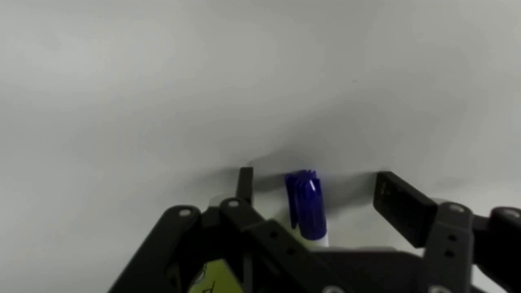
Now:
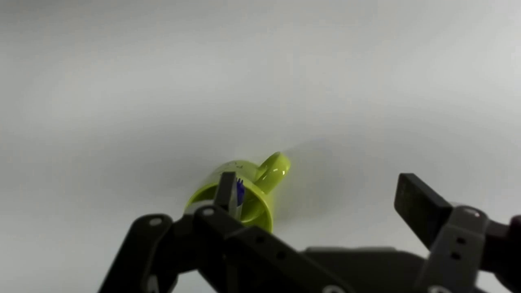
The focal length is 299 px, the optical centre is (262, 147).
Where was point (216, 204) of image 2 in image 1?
on the gripper
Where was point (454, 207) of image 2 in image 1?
on the gripper
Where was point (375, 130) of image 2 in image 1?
[465, 187]
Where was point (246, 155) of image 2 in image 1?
hidden
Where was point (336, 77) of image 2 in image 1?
[380, 91]
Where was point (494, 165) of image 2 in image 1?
out of view
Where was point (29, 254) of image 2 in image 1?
out of view
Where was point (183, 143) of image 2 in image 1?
[96, 231]
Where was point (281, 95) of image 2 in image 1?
[256, 140]
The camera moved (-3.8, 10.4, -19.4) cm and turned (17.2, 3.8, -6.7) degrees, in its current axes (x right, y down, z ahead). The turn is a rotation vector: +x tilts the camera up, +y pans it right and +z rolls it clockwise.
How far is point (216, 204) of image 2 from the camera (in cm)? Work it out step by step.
In image 1: it moves with the camera, so can't triangulate
Depth by eye: about 12.4 cm
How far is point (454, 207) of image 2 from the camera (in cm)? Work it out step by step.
In image 1: it moves with the camera, so can't triangulate
Depth by eye: about 12.1 cm
